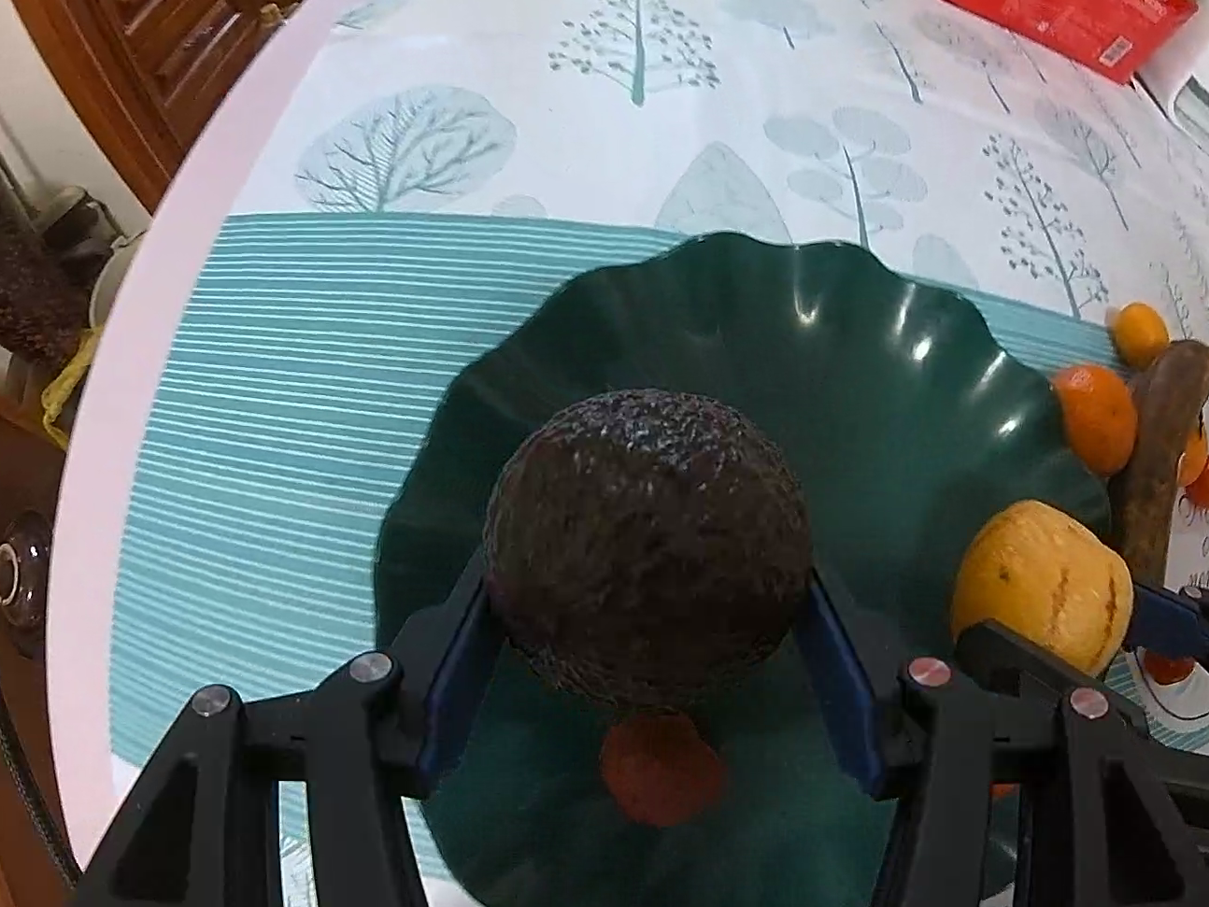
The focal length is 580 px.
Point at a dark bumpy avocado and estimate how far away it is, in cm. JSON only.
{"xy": [646, 544], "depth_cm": 8.6}
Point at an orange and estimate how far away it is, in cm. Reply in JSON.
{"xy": [1042, 582], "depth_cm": 11.4}
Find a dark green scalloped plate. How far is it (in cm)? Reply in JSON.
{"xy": [833, 339], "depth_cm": 18.3}
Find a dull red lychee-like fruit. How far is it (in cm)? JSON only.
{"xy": [659, 770], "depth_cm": 11.7}
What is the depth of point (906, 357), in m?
0.183
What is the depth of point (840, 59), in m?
0.272
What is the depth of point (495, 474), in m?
0.150
